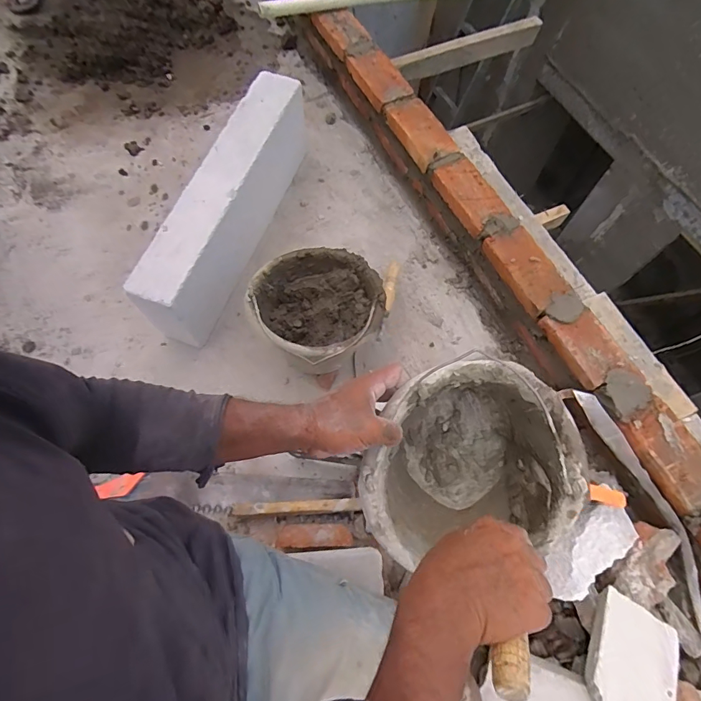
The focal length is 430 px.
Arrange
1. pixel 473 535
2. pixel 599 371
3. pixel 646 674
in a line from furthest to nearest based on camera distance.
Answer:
pixel 599 371 → pixel 646 674 → pixel 473 535

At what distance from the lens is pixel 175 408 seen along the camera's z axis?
1.369ft

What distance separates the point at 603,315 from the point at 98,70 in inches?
67.78

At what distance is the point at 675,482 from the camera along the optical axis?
0.690m

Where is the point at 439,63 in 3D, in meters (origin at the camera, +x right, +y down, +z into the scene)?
(0.435, -1.407, 2.114)

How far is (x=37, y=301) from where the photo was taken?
3.127ft

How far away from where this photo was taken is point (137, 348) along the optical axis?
916 millimetres

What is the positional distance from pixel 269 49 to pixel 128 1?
0.387m

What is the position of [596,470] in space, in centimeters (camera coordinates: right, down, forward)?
(46.0, 22.5, 80.6)

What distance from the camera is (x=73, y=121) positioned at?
117.0 cm

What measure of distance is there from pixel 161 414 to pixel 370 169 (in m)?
0.905

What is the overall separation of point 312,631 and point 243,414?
25.6 cm

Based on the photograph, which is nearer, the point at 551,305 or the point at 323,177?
the point at 551,305

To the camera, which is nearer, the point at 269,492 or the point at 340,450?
the point at 340,450

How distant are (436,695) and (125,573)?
0.222m

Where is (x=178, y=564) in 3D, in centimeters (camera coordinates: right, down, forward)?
(-16.6, 20.7, 41.6)

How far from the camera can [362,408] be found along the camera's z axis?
0.445 meters

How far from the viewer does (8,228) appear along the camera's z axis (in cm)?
102.0

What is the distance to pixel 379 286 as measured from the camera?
2.619 feet

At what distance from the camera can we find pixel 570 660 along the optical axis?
27.37 inches

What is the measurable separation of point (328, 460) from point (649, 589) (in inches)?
21.93

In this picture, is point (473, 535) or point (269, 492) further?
point (269, 492)

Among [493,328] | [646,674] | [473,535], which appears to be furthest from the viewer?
[493,328]
